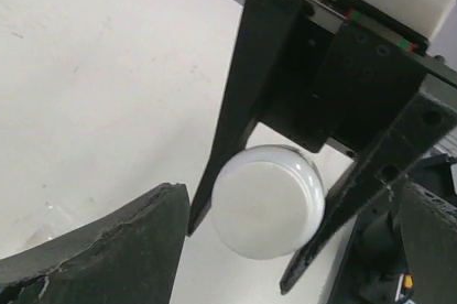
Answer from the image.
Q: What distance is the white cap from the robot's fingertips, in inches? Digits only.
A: 0.9
